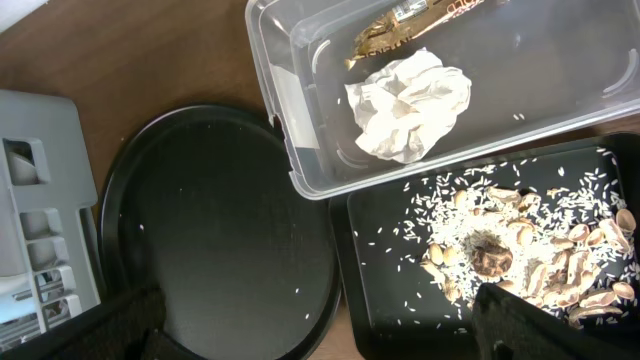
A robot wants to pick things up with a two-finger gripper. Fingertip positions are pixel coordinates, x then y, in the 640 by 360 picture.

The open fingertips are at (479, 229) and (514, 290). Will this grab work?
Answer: Yes

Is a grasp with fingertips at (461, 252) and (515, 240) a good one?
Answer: No

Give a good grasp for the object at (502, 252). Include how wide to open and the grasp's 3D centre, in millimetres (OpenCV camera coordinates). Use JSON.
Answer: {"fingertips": [[490, 225], [494, 296]], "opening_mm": 71, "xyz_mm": [172, 80, 316]}

